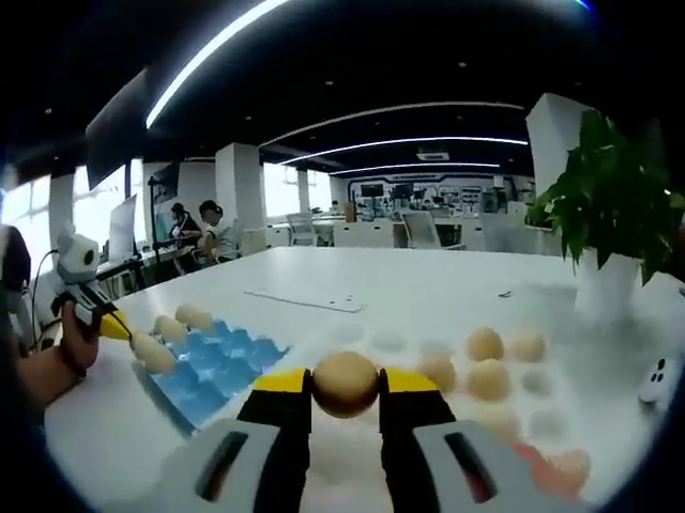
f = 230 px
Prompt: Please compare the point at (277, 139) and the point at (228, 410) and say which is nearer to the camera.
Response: The point at (228, 410)

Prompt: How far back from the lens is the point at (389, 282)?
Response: About 0.52 m

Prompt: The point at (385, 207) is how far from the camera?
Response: About 5.48 m

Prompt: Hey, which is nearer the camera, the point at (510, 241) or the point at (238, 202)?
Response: The point at (510, 241)

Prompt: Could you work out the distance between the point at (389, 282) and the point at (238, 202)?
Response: About 4.18 m

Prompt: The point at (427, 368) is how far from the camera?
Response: About 0.17 m

